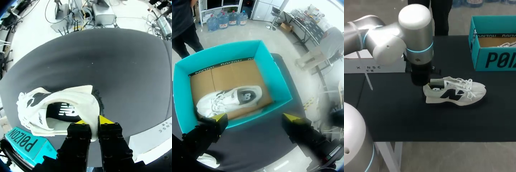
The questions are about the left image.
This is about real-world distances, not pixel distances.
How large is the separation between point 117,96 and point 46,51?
10.41 inches

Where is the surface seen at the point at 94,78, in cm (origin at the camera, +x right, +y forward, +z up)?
(2.2, 20.2, 1.9)

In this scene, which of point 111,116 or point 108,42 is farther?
point 111,116

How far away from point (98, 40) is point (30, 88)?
11.59 inches

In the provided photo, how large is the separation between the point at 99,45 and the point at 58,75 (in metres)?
0.144

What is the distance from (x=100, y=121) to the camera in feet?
0.296

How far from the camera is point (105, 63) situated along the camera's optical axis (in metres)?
0.192

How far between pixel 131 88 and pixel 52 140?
0.396 metres

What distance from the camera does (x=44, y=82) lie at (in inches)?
8.90

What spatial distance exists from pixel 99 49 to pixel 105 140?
0.665 ft

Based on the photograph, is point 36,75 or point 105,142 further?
point 36,75

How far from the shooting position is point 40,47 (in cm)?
21.3

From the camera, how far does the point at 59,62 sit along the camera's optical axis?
209 mm

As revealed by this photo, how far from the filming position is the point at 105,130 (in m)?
0.072

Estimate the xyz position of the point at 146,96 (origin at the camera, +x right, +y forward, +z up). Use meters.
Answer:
(0.195, 0.183, -0.032)

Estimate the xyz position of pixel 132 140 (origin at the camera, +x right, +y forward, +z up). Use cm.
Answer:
(17.8, 19.9, -21.8)

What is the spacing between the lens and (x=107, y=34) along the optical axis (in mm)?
178

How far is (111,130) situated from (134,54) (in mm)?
211

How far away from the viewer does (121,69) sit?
18.7 centimetres

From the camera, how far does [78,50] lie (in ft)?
0.646

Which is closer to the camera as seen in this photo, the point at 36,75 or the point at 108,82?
the point at 108,82
